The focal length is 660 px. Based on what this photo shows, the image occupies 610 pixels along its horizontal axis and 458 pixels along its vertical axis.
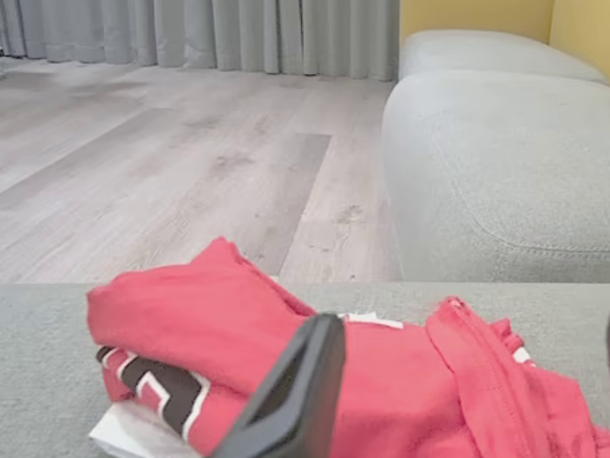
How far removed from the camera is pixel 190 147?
7.309ft

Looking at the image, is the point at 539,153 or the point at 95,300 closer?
the point at 95,300

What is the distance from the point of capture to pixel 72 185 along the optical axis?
73.66 inches

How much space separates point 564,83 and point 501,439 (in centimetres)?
132.4

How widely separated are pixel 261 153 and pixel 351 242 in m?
0.78

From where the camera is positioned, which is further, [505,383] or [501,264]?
[501,264]

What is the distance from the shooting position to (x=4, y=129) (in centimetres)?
240.1

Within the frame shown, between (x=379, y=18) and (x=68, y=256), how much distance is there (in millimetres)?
2573

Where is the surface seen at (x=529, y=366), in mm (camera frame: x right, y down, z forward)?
(97, 60, 273)

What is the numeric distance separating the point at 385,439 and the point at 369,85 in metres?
3.28

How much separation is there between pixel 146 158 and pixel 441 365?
6.329ft

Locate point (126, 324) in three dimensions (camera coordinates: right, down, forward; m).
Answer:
(-0.066, 0.037, 0.274)

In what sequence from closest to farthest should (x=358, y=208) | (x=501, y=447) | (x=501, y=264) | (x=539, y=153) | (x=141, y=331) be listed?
(x=501, y=447) < (x=141, y=331) < (x=501, y=264) < (x=539, y=153) < (x=358, y=208)

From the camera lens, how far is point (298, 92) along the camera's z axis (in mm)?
3138

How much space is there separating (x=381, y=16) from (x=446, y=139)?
2.80m

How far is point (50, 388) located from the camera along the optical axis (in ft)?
1.11

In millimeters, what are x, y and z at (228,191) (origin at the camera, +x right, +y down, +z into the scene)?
(-184, -95, 1812)

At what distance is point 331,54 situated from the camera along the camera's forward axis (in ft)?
12.01

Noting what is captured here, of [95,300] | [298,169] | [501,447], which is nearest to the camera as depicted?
[501,447]

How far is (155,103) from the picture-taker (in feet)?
9.38

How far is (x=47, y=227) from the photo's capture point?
1594mm

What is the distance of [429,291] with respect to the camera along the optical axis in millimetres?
426

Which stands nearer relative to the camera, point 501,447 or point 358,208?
point 501,447
